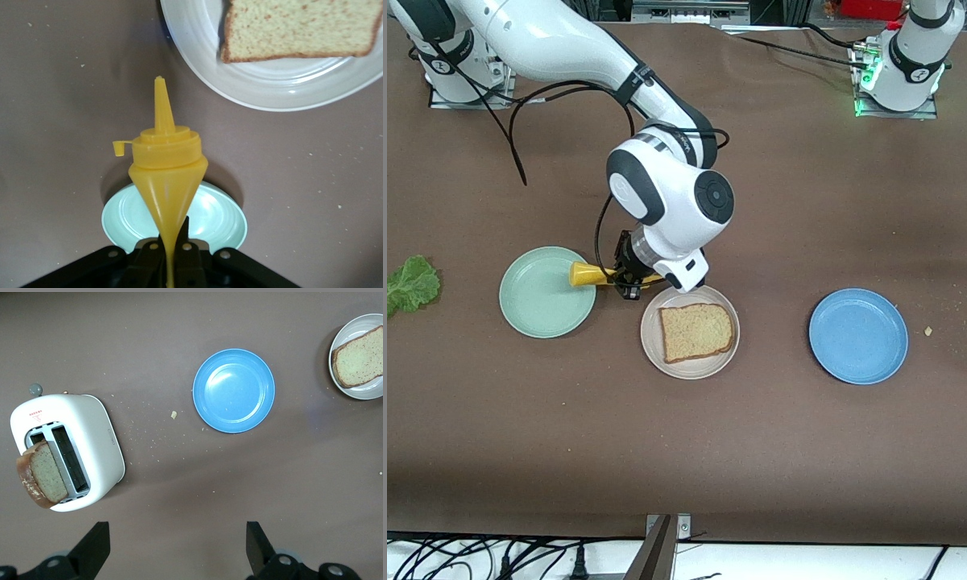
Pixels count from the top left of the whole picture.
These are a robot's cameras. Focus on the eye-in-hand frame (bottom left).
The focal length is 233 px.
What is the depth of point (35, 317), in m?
0.540
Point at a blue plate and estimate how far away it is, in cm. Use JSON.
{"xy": [234, 390], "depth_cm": 56.9}
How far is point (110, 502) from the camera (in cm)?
60.9
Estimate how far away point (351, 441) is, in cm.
60.5
